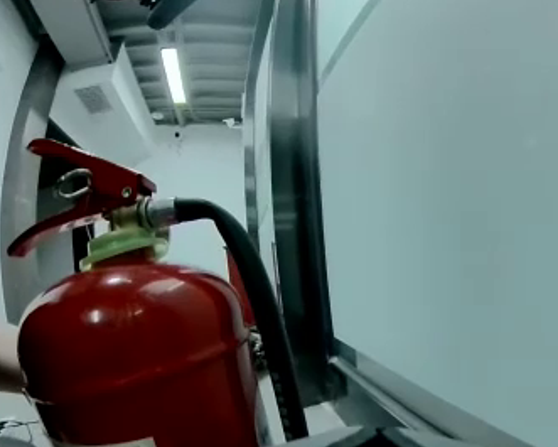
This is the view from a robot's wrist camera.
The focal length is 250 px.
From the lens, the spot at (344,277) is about 489 mm away.
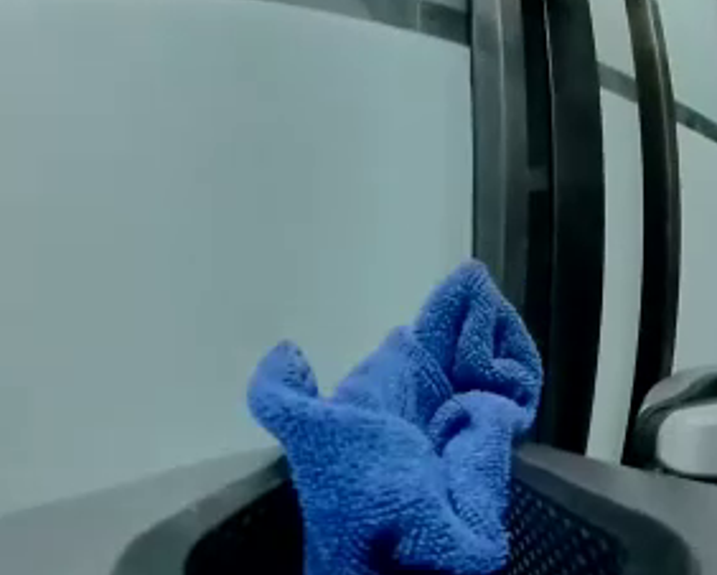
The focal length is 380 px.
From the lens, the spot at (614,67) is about 448 mm away.
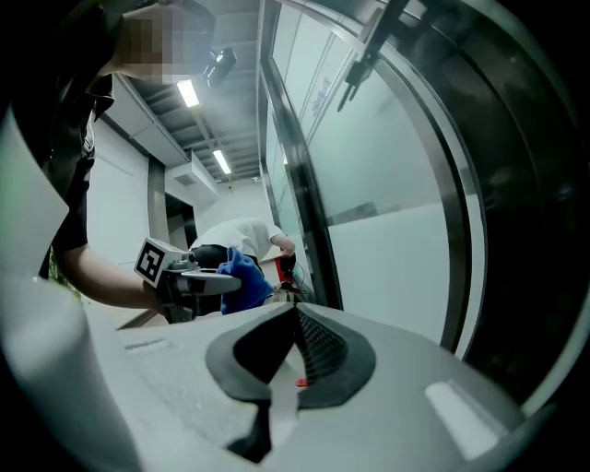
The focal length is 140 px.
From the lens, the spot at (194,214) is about 4242 mm away.
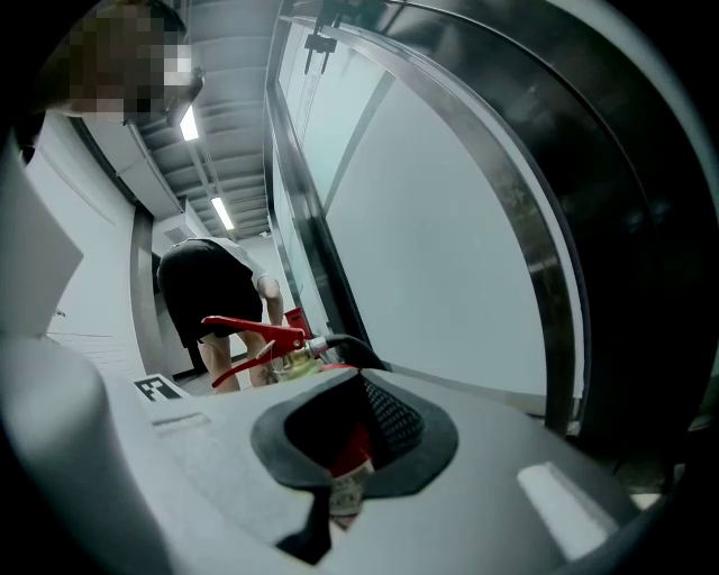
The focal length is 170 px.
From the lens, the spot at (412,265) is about 346 mm away.
